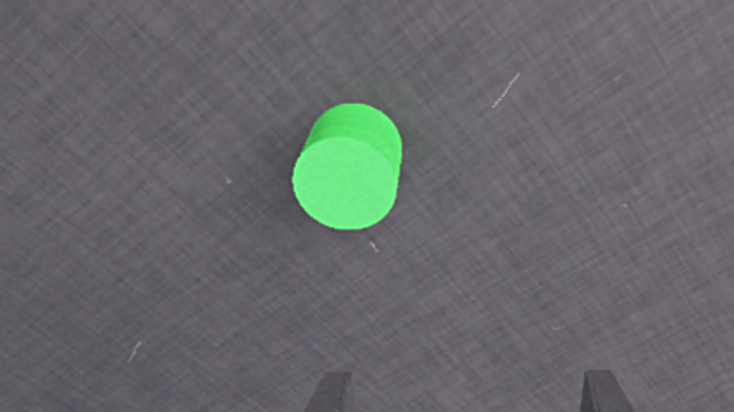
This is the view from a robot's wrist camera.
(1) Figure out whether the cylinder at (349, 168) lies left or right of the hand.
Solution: Compared with the jaws, the cylinder at (349, 168) is off to the left.
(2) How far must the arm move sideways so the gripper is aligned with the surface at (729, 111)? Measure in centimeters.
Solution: In the left-right direction, the surface at (729, 111) is displaced from the claw by 8.0 cm right.
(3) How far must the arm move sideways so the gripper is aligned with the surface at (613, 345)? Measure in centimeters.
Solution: The arm's lateral step to align the jaws with the surface at (613, 345) is 5.8 cm right.
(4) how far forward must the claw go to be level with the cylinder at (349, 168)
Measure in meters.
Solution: The fingertips would draw level with the cylinder at (349, 168) after a forward move of 0.074 m.
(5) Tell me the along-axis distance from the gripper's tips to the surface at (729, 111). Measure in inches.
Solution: Projected onto the approach axis, the distance from the fingertips to the surface at (729, 111) comes to 4.0 in.
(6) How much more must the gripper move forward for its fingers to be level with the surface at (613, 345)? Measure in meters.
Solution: Projected onto the approach axis, the distance from the fingertips to the surface at (613, 345) comes to 0.100 m.
